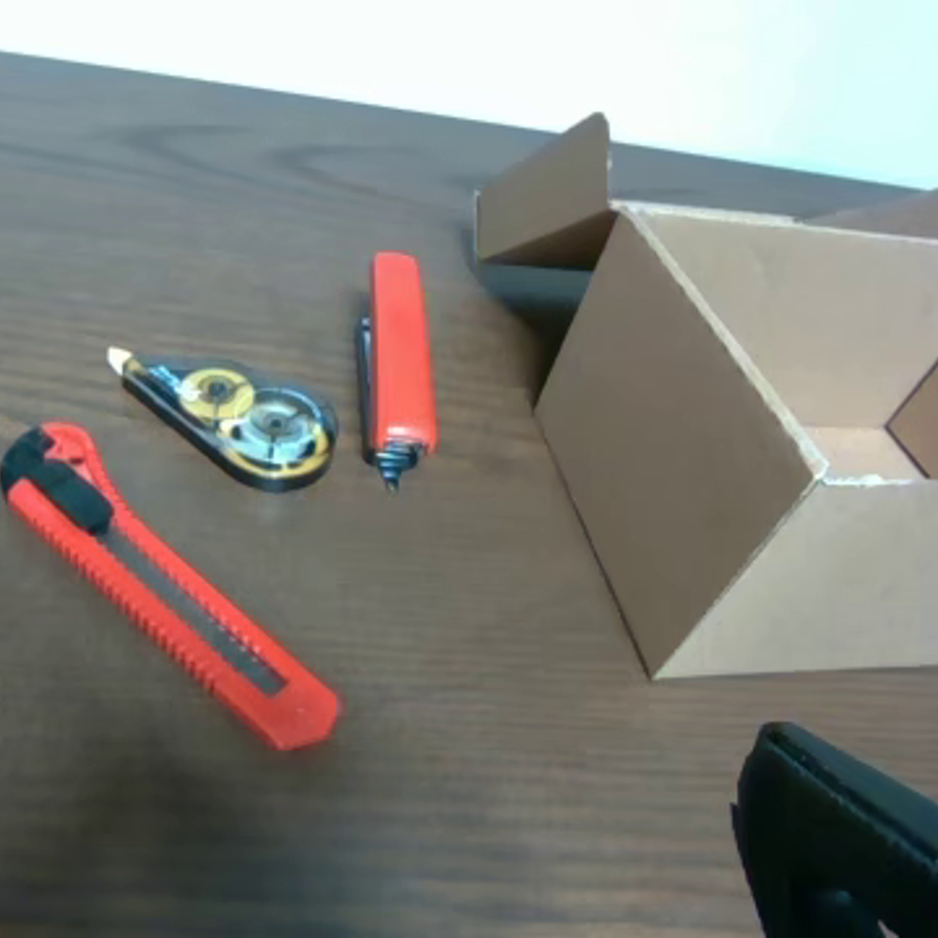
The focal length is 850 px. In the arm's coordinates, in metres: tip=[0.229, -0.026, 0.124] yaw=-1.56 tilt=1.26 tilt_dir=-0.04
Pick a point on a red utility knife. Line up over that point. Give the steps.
Red utility knife: pixel (56, 483)
Where the gripper would land: below the image
Offset right in the image ≈ -0.074 m
Offset up in the image ≈ 0.151 m
Image right, in the arm's axes = (cos(yaw), sin(yaw)) = (cos(-1.56), sin(-1.56)) = (0.011, -1.000)
Image up, in the arm's axes = (-sin(yaw), cos(yaw)) = (1.000, 0.011)
Move = offset right × image right + offset up × image up = -0.074 × (0.011, -1.000) + 0.151 × (1.000, 0.011) = (0.150, 0.076) m
Goal = tip + move = (0.229, -0.026) + (0.150, 0.076) = (0.379, 0.050) m
Length of the move = √(0.150² + 0.076²) = 0.168 m
Lined up to begin with (within 0.02 m)? 0.168 ≥ 0.02, so no
